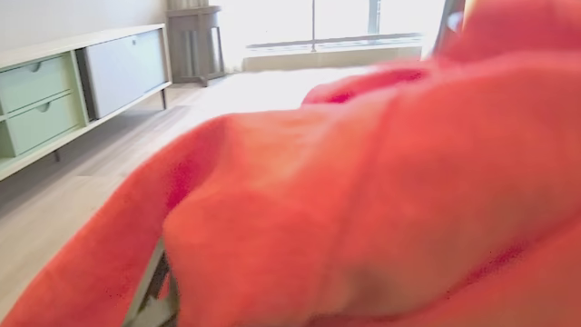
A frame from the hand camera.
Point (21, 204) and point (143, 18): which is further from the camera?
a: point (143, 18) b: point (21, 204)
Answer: a
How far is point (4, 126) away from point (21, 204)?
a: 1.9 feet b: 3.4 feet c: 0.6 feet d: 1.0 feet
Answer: d
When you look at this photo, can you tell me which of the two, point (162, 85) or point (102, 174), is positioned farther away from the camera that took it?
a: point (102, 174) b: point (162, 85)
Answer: b
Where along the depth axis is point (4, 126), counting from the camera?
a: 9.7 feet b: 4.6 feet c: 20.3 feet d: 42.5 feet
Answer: b
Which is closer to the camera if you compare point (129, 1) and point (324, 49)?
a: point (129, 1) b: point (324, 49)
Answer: a
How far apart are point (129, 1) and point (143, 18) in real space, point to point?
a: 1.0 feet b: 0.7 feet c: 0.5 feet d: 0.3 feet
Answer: b
